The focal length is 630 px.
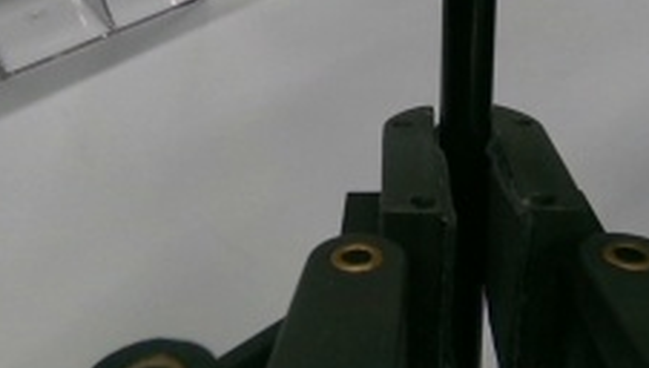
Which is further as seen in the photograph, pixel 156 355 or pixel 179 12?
pixel 179 12

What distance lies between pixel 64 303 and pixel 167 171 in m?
0.050

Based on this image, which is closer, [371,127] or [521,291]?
[521,291]

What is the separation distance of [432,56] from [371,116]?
0.130ft

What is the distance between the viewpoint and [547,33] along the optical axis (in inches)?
9.61

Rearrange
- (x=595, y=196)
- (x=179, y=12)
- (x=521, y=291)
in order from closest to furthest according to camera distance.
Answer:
1. (x=521, y=291)
2. (x=595, y=196)
3. (x=179, y=12)

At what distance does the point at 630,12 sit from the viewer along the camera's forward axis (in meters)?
0.250

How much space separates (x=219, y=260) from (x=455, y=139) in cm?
12.2

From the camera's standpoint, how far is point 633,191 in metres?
0.197

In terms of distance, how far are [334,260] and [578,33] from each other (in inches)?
8.40

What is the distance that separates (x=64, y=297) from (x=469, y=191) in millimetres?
140

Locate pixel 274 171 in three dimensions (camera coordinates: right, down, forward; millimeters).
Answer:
(-16, -5, 209)

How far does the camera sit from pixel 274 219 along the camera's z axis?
198mm

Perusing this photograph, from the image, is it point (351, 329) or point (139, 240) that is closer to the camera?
point (351, 329)

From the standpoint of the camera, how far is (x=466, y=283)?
88 mm

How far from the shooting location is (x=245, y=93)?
22.9cm

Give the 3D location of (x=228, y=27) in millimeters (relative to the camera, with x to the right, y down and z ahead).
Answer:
(-38, -63, 250)

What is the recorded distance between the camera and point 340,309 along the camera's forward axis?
0.208 ft

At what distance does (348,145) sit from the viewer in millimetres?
214

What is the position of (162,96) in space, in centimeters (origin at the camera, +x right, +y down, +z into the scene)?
(-5.8, -3.2, 23.0)

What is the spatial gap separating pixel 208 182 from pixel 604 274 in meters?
0.158

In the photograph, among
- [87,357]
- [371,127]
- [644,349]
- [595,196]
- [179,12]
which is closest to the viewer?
[644,349]

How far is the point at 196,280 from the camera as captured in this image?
0.615 ft
